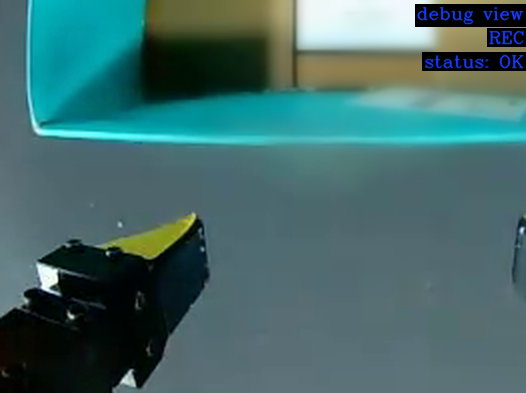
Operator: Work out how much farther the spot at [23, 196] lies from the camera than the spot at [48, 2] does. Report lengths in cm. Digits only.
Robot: 22.4
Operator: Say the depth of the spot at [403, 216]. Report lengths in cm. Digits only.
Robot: 35.3
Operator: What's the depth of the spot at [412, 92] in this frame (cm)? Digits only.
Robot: 31.3
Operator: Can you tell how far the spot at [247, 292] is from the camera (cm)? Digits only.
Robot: 40.7
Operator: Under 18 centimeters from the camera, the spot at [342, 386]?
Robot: no
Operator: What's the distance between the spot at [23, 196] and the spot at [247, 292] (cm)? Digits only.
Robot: 28.1
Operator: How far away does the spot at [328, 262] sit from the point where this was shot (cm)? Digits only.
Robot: 38.0
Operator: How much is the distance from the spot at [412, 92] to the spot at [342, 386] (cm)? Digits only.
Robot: 31.6
